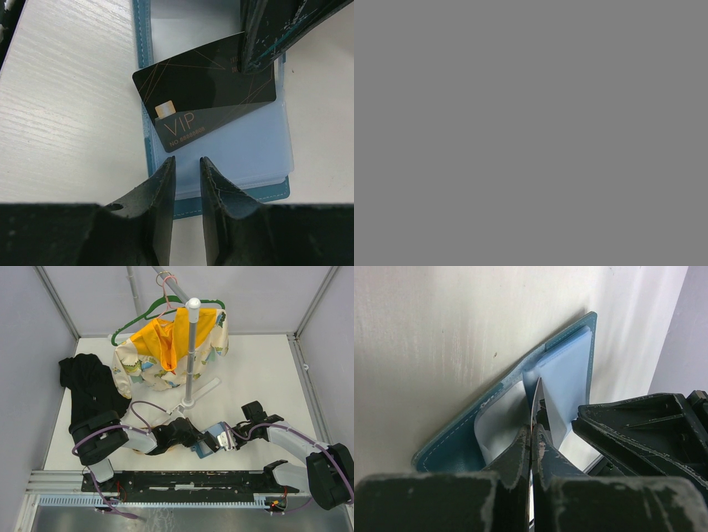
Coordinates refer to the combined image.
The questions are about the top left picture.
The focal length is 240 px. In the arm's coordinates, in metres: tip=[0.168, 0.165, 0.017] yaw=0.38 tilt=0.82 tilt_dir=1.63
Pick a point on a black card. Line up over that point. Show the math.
Black card: at (200, 94)
Going straight down, the gripper lands at: (183, 158)
Gap right in the picture ≈ 0.008 m
Gap up in the picture ≈ 0.041 m
Picture right, in the arm's axes = (cos(yaw), sin(yaw)) = (cos(0.38), sin(0.38)) = (0.929, 0.371)
Picture up, in the arm's axes = (-sin(yaw), cos(yaw)) = (-0.371, 0.929)
Move = gap right × picture right + gap up × picture up = 0.008 × (0.929, 0.371) + 0.041 × (-0.371, 0.929) = (-0.008, 0.041) m
Target = tip + move = (0.168, 0.165) + (-0.008, 0.041) = (0.160, 0.206) m
Length of the move = √((-0.008)² + 0.041²) = 0.042 m
Already lined up (within 0.02 m)? 0.042 ≥ 0.02, so no
